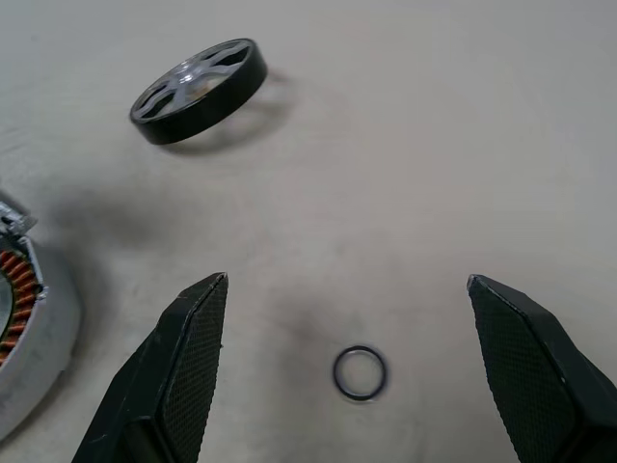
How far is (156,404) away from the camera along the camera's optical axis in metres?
0.062

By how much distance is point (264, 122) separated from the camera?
216 millimetres

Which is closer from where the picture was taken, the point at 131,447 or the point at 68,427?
the point at 131,447

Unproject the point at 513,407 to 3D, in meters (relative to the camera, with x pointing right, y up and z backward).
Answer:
(0.044, -0.037, -0.079)

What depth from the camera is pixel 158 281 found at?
160 millimetres

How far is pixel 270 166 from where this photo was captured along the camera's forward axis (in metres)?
0.194

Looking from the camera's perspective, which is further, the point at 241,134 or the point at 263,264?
the point at 241,134

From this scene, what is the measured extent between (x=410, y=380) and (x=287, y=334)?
44 mm

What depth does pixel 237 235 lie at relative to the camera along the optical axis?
16.9 cm

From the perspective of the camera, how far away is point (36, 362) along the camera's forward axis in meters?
0.130

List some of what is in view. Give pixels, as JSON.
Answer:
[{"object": "small dark ring", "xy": [360, 371]}]

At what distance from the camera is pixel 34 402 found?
13.2 centimetres

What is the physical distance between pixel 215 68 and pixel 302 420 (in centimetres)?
17.8

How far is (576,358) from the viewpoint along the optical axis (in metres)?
0.068

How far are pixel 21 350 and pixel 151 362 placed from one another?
0.090m

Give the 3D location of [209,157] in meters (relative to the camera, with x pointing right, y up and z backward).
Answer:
(-0.051, 0.040, -0.205)

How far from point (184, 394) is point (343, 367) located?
69 mm

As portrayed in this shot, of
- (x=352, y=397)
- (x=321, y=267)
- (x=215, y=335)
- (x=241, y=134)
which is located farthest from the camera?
(x=241, y=134)
